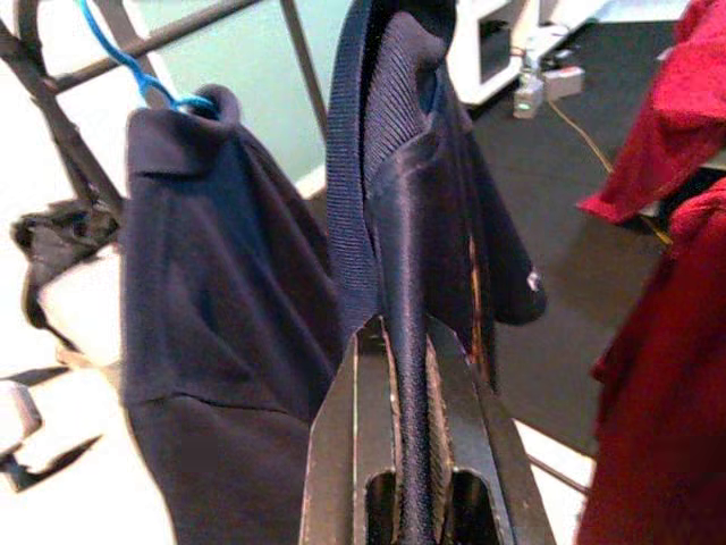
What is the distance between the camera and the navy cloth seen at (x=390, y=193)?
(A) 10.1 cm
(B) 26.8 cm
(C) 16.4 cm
A
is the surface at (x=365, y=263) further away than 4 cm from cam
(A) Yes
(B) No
A
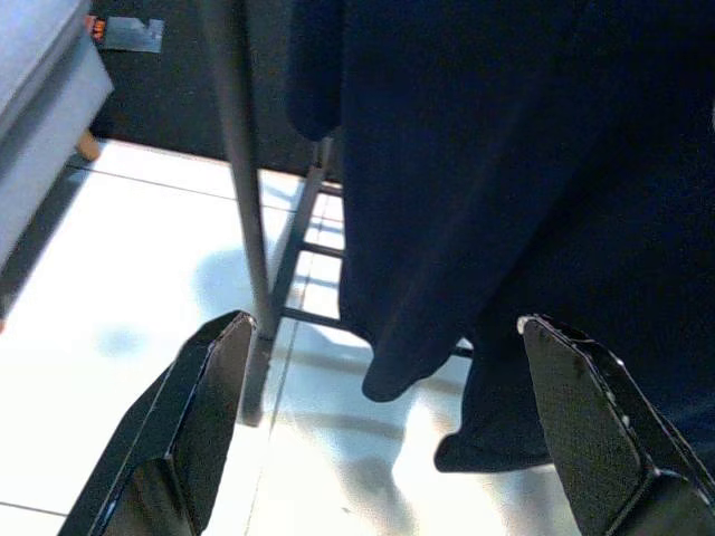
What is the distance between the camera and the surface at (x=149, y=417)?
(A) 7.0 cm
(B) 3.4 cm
A
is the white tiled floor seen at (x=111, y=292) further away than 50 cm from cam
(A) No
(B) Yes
B
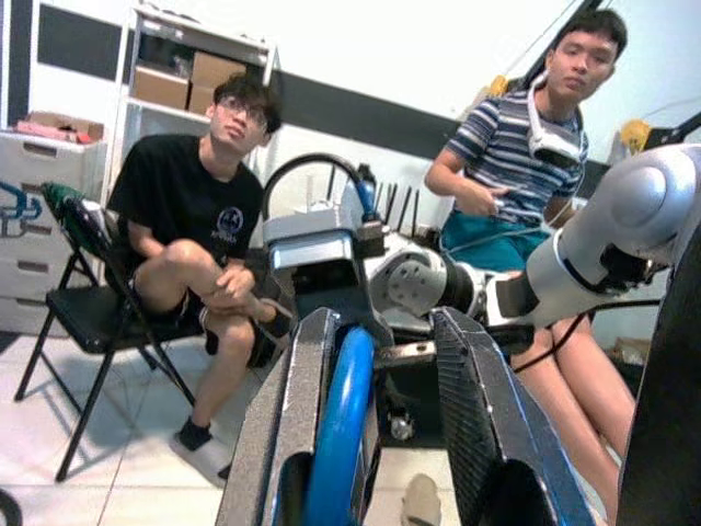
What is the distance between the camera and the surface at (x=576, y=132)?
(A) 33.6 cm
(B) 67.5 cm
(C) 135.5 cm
C
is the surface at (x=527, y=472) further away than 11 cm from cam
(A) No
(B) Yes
A
